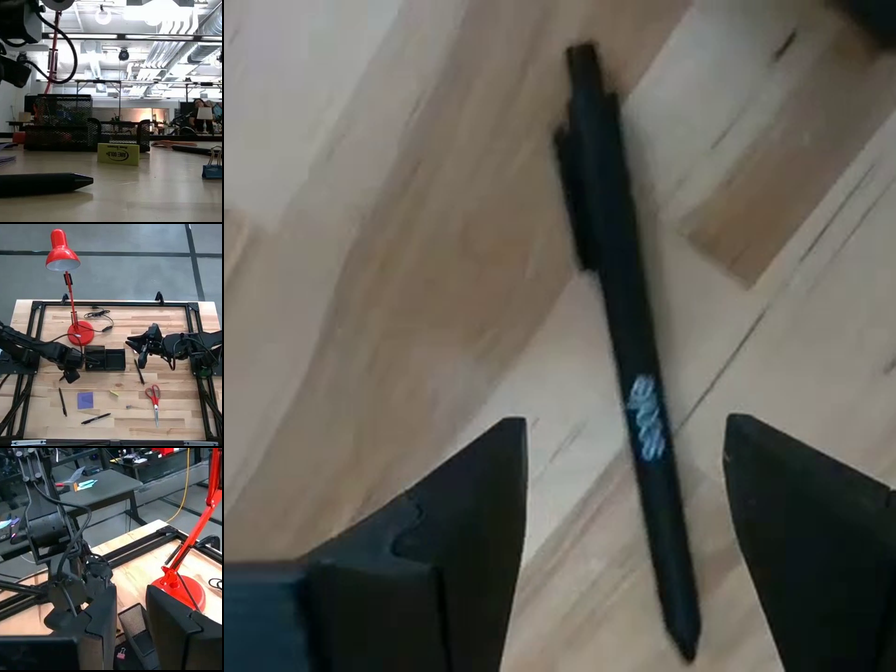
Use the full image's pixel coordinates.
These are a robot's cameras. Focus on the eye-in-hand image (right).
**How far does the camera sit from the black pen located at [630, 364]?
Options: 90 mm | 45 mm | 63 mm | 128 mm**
128 mm

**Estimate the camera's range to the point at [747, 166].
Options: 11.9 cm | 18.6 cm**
11.9 cm

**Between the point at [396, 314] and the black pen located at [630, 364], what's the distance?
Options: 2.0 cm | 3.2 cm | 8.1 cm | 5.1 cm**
5.1 cm

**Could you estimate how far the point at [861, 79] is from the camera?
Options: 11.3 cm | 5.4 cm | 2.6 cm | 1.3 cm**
11.3 cm

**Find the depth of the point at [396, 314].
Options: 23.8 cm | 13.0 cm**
13.0 cm

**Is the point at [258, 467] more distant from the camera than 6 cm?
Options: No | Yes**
Yes

